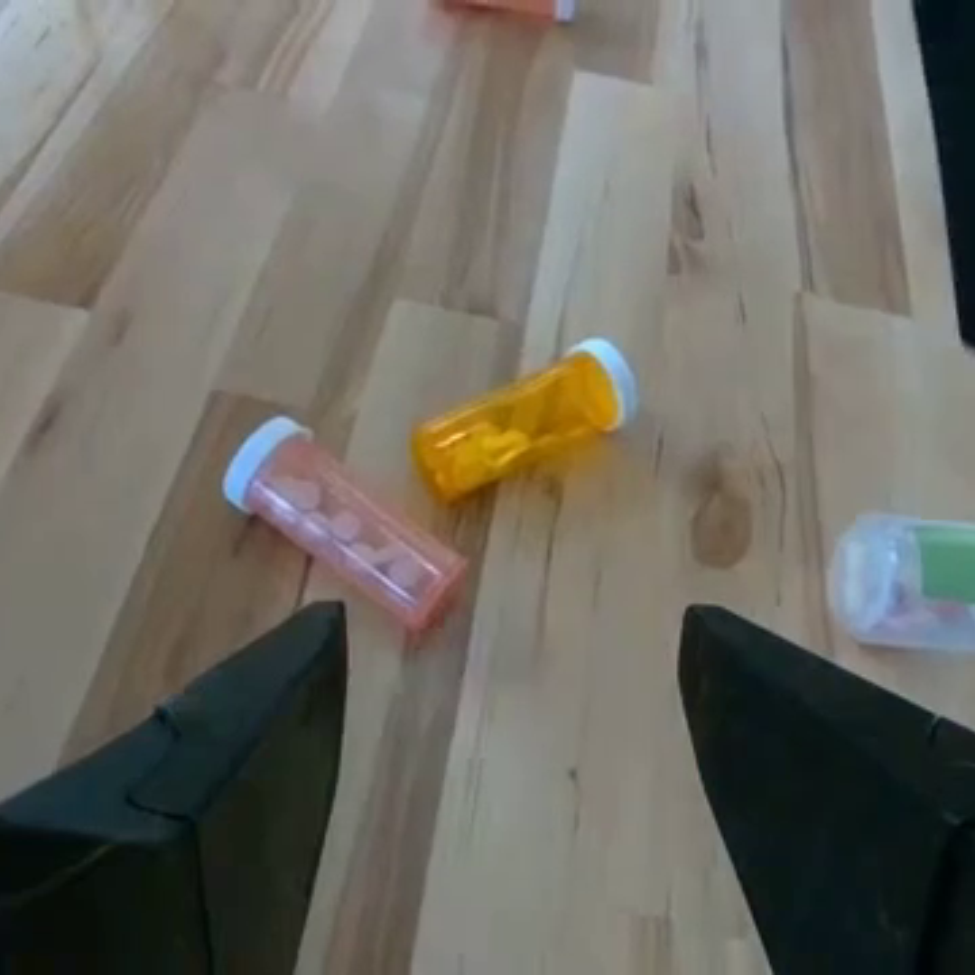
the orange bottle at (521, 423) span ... 7 centimeters
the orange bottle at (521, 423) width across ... 3 centimeters
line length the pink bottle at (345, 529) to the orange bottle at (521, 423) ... 6 centimeters
